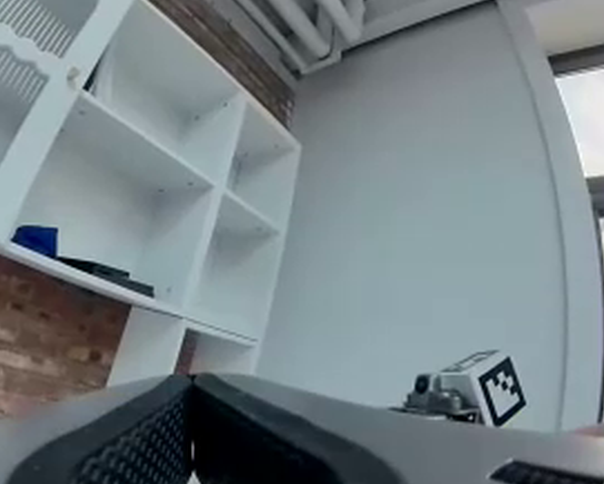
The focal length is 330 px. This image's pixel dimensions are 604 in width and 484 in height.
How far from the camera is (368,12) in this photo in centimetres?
149.6

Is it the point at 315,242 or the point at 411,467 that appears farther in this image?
the point at 315,242

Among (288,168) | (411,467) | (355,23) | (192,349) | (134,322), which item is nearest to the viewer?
(411,467)

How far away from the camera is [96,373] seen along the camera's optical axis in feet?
2.559

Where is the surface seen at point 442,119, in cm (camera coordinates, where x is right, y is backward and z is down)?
(56.2, -130.3, -45.6)

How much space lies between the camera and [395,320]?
1146 millimetres

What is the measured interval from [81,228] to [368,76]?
1.433 m

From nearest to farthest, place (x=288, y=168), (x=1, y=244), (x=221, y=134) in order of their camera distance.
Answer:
1. (x=1, y=244)
2. (x=221, y=134)
3. (x=288, y=168)

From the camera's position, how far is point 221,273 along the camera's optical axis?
104.1 cm

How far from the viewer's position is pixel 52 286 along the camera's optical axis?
67.8 centimetres

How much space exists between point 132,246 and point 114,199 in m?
0.137

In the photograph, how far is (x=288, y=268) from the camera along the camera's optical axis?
55.46 inches

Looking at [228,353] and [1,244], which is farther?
[228,353]

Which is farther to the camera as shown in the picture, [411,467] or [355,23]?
[355,23]

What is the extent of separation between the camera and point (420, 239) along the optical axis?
1200 millimetres

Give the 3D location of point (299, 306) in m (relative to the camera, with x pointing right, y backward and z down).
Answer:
(-0.004, -1.323, 0.248)

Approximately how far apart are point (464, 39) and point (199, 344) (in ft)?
5.271

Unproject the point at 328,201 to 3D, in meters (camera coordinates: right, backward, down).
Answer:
(0.113, -1.431, -0.164)

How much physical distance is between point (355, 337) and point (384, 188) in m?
0.557

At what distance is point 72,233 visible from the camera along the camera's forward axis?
26.13 inches

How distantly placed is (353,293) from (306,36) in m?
1.059

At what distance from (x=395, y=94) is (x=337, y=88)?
0.318 metres

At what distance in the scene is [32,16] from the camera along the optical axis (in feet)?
1.252
